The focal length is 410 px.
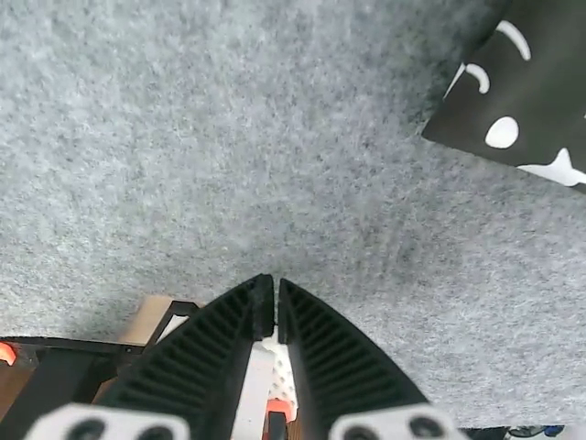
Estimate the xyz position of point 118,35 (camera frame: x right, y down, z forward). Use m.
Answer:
(-0.066, -0.067, 0.149)

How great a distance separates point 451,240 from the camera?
0.190m

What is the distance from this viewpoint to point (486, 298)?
0.690ft

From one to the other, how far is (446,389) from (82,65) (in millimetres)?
259

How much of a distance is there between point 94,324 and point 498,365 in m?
0.248

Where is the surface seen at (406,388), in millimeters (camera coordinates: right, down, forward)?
(22, 35, 86)

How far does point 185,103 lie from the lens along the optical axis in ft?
0.534

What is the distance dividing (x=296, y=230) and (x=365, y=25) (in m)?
0.094

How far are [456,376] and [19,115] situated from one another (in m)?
0.264

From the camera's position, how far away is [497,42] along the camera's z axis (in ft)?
0.399

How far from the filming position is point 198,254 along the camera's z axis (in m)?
0.214

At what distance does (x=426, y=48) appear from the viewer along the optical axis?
14.0cm

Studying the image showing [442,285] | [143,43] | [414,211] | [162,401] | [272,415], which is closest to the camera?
[162,401]

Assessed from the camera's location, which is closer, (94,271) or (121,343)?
(94,271)

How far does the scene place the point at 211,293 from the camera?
0.230m

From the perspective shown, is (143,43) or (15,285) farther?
(15,285)

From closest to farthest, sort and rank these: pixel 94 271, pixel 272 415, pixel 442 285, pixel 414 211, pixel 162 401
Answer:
pixel 162 401 → pixel 414 211 → pixel 442 285 → pixel 94 271 → pixel 272 415

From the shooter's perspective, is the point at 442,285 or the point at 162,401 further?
the point at 442,285

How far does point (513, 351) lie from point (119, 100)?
237 millimetres

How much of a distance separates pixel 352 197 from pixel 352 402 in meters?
0.109

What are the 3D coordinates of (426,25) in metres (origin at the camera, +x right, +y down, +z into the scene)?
(0.041, -0.064, 0.136)

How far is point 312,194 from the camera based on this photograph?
0.183 meters

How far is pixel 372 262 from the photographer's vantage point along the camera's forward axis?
0.204 meters
